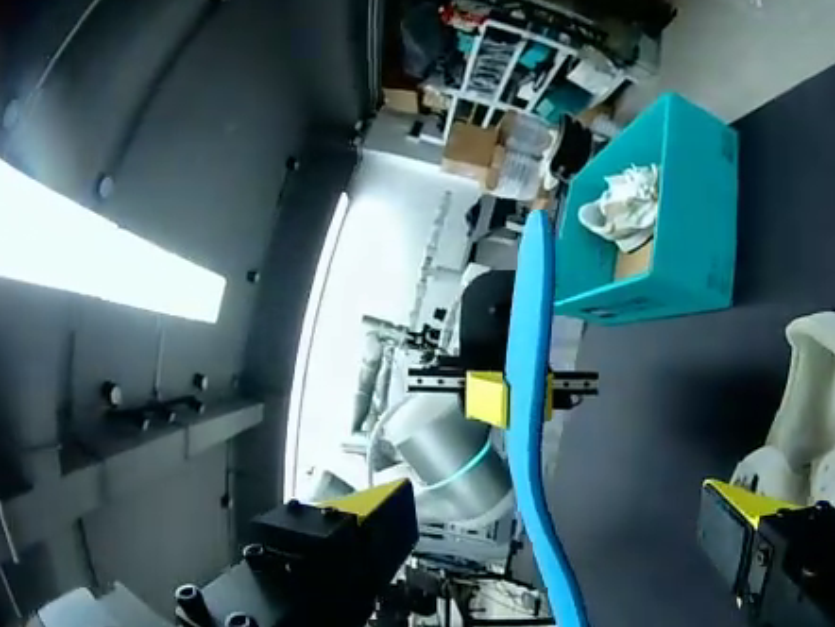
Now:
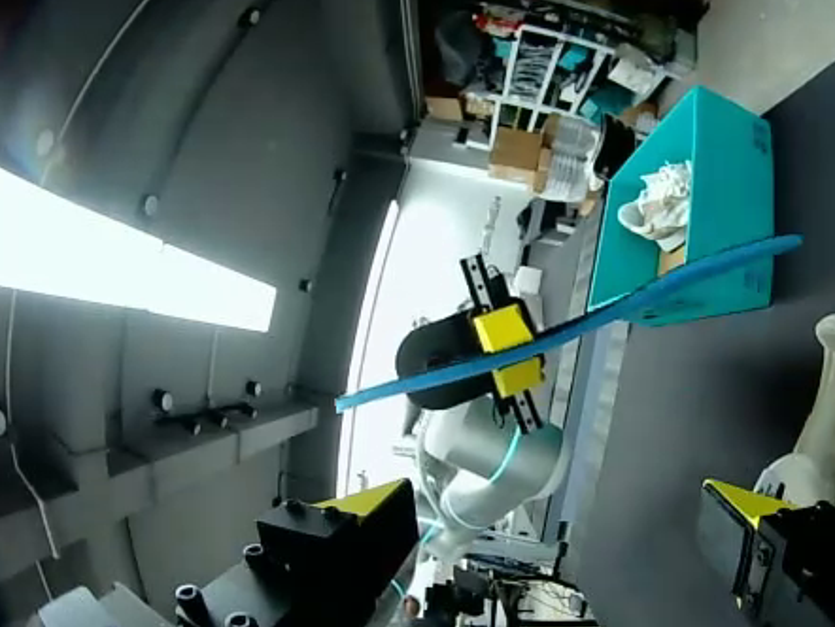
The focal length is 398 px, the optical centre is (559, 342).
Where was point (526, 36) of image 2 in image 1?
[489, 32]
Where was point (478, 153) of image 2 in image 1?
[432, 148]
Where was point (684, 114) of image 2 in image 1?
[655, 119]
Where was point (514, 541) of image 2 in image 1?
[464, 539]
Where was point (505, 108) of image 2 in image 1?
[461, 103]
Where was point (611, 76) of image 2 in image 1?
[570, 76]
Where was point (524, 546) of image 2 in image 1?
[473, 545]
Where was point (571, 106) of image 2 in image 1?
[527, 104]
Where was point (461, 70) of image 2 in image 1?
[422, 63]
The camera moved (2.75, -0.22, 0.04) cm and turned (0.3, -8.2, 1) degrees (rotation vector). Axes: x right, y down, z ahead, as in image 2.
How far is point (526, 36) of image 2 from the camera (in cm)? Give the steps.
Match in image 1: (489, 32)
Lens distortion: too large to triangulate
Depth by eye: about 256.6 cm
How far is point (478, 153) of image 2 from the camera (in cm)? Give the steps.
Match in image 1: (432, 148)
Lens distortion: too large to triangulate
Depth by eye: about 470.2 cm
